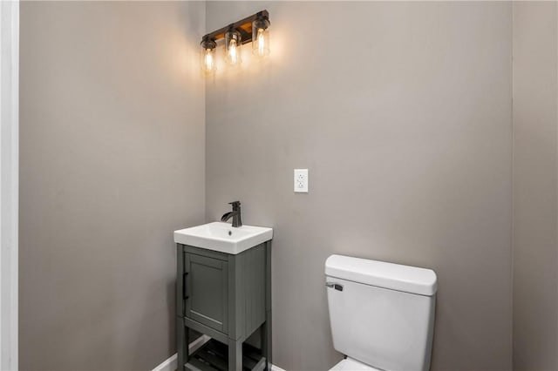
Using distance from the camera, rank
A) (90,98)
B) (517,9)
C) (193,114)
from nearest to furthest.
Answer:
(517,9) → (90,98) → (193,114)

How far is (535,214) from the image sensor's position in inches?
27.8

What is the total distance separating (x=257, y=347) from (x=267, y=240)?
2.11 feet

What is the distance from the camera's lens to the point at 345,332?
101cm

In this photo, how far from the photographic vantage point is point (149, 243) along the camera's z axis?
1.30 m

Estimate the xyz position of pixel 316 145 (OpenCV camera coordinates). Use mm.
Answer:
(186, -203, 1227)

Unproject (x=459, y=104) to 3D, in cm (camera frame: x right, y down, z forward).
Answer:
(70, -31, 94)

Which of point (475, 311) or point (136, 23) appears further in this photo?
point (136, 23)

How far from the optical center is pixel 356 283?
985 mm

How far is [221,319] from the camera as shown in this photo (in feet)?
3.73

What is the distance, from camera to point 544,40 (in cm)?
65

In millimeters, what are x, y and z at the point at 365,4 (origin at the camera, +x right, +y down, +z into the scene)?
(391, -815, 1103)

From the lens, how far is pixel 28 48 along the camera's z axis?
0.88m

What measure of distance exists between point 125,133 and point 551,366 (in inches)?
65.8

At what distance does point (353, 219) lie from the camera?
1145 millimetres

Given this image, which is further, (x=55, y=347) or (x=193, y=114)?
(x=193, y=114)

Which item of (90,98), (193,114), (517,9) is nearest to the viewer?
(517,9)

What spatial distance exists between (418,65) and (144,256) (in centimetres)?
156

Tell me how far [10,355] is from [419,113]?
147 centimetres

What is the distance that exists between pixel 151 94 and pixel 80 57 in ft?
1.03

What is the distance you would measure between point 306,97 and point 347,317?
1.03m

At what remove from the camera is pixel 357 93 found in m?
1.13
